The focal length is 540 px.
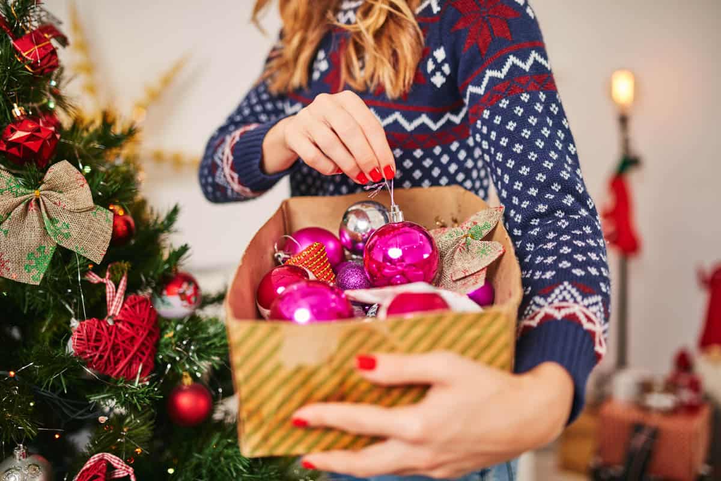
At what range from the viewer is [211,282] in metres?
1.66

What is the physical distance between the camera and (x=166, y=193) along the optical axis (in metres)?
1.69

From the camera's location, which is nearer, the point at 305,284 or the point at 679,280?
the point at 305,284

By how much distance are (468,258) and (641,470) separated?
1.67 m

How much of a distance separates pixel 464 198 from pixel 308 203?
18 centimetres

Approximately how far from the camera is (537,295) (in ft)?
1.46

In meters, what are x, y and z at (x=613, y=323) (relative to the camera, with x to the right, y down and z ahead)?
(1.08, 0.36, 2.30)

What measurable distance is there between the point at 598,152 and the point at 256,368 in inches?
82.5

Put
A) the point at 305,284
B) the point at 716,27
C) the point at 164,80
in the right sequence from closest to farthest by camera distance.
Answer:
the point at 305,284
the point at 164,80
the point at 716,27

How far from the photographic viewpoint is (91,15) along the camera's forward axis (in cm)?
154

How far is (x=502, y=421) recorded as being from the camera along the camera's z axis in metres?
0.32

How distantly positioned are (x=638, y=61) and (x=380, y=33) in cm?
172

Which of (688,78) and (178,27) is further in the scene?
(688,78)

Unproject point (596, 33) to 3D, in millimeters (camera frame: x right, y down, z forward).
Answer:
(887, -776, 2031)

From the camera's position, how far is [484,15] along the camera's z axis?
62 centimetres

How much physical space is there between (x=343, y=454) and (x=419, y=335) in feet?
0.30

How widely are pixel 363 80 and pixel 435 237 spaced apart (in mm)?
278

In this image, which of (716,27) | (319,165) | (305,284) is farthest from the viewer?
(716,27)

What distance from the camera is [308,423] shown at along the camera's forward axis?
0.34 meters

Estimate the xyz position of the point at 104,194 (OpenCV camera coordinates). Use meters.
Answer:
(-0.29, -0.05, 0.61)

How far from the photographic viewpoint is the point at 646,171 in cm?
212

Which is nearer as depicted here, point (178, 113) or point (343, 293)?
point (343, 293)

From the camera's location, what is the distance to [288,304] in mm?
381
